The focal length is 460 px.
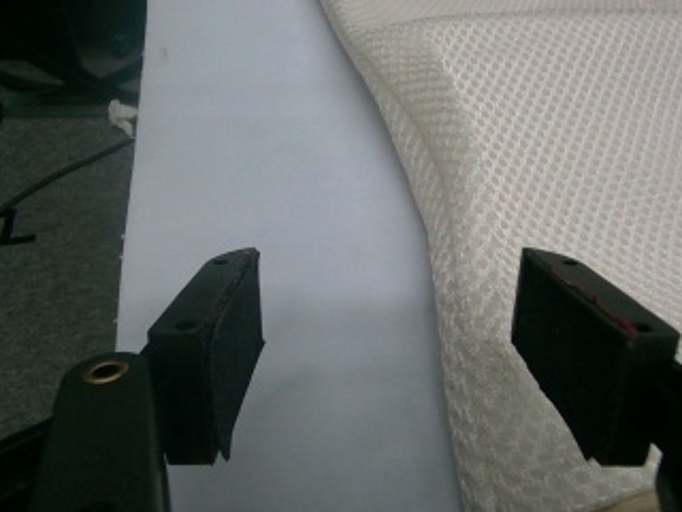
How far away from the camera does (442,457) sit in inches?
4.40

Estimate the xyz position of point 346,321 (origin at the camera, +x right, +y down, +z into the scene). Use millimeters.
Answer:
(2, 18, 131)

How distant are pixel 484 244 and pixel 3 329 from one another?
867 millimetres

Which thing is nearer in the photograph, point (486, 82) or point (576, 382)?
point (576, 382)

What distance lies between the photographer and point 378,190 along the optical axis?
0.160 m

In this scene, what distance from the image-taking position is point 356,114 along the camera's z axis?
18.4 cm

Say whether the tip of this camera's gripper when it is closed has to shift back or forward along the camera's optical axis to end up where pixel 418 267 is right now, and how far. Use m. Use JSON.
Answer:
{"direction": "forward", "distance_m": 0.030}

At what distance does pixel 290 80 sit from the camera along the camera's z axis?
195mm

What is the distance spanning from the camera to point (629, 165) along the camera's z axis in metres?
0.176

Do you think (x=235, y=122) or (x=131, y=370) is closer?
(x=131, y=370)

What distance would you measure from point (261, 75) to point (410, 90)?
2.49 inches

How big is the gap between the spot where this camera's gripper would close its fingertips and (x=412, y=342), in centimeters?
2.4

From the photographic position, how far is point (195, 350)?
0.223 ft

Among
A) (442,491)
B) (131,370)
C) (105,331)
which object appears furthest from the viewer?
(105,331)

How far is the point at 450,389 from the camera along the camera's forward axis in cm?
11.8

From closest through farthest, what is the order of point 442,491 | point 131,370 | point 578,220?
point 131,370, point 442,491, point 578,220

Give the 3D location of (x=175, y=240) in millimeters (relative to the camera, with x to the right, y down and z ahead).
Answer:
(-51, -5, 143)

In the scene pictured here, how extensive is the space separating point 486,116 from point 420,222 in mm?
65

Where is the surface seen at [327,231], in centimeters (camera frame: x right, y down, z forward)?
(-0.4, -0.8, 14.9)

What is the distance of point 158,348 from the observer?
68 millimetres

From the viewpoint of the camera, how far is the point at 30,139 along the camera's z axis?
1.007 m

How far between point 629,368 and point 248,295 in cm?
6.5

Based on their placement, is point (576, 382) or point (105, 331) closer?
point (576, 382)

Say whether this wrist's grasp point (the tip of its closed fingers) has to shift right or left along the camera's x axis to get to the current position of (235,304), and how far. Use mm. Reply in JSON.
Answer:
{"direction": "left", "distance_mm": 29}

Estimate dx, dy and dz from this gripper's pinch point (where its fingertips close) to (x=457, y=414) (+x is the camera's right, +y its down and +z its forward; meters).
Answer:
(0.019, 0.032, 0.001)

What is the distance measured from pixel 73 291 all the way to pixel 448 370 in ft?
2.773
